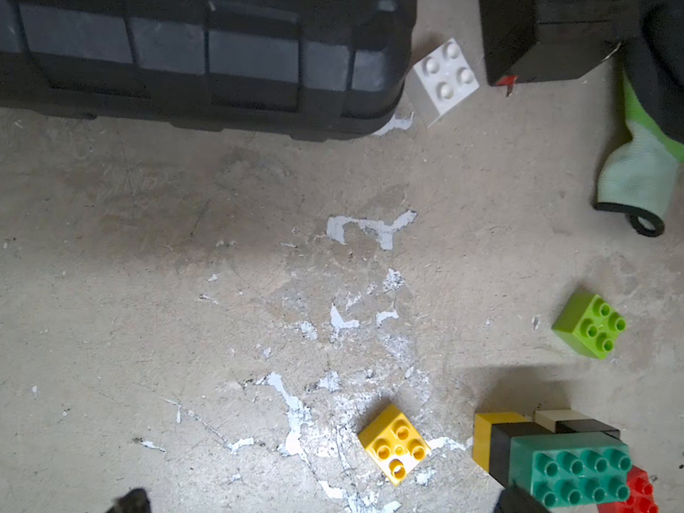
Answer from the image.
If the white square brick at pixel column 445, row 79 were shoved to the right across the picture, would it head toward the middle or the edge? The edge
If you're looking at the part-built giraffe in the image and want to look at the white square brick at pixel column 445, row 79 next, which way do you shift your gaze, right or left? Left
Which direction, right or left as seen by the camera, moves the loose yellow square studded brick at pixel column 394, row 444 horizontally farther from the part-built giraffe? Left
